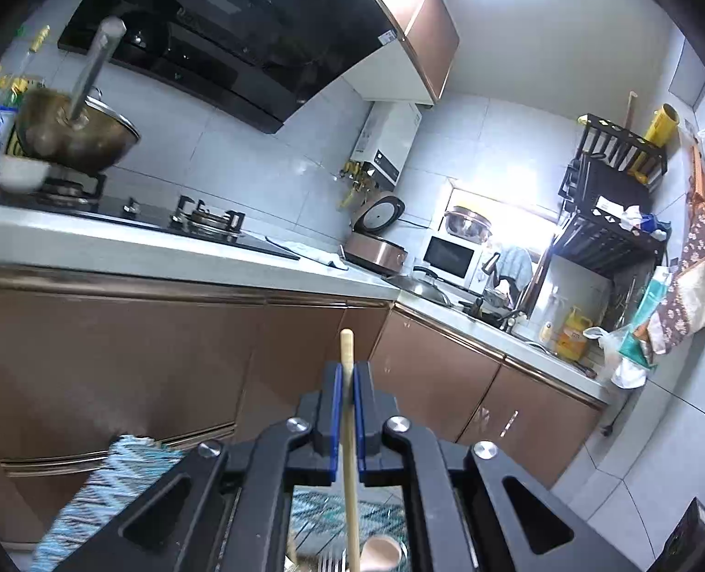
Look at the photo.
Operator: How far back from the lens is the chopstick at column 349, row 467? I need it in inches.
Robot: 4.0
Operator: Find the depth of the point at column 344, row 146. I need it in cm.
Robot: 130.6
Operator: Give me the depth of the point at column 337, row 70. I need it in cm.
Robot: 74.7
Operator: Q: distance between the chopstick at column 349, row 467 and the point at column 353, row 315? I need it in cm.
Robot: 71.9
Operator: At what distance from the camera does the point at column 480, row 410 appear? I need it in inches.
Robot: 32.7
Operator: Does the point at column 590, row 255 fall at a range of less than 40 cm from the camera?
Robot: no
